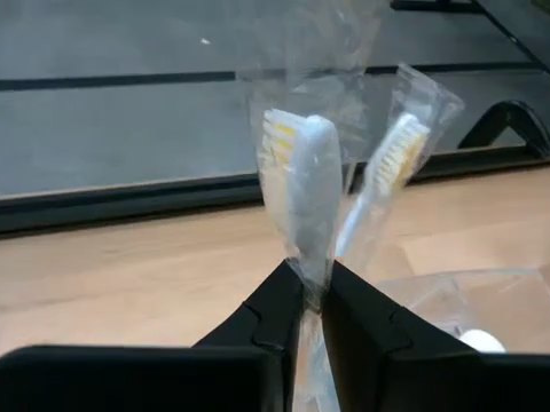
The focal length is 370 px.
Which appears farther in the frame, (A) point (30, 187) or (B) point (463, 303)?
(A) point (30, 187)

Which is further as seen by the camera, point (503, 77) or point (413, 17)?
point (413, 17)

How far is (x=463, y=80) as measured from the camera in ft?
6.97

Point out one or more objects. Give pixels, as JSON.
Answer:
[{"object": "leaning wrapped toothbrush", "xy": [395, 150]}]

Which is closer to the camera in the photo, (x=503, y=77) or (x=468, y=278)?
(x=468, y=278)

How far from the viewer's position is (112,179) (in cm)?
131.1

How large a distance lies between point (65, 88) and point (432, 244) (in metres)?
1.65

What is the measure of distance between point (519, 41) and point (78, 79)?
2778 millimetres

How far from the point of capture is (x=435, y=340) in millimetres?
61

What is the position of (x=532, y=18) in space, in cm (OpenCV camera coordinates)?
(195.3, -142.2, 280.5)

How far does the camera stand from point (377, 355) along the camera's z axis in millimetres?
60

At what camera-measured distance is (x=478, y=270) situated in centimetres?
30.0

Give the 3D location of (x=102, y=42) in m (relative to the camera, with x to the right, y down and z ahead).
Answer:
(-0.813, -0.769, 1.740)

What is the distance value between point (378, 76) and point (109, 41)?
136.4 cm

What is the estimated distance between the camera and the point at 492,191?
356 millimetres

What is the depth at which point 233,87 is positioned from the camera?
1722 millimetres

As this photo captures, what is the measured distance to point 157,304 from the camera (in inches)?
9.41

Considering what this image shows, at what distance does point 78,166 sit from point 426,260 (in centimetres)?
132.0
